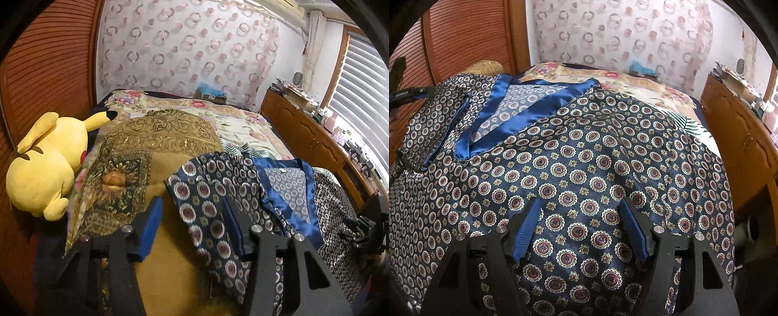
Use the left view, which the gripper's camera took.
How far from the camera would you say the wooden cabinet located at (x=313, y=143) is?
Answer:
Approximately 3.9 feet.
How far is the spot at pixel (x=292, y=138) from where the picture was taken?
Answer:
Approximately 4.9 feet.
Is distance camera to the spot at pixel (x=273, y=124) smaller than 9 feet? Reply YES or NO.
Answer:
YES.
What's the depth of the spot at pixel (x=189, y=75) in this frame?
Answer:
Approximately 5.5 feet.
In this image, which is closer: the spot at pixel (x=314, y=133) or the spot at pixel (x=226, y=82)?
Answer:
The spot at pixel (x=314, y=133).
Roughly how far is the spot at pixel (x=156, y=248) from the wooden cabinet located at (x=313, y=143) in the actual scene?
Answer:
Approximately 5.6 feet.
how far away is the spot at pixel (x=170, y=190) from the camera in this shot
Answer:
Approximately 0.4 feet.
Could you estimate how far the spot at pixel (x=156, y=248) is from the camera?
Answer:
Approximately 0.4 feet.
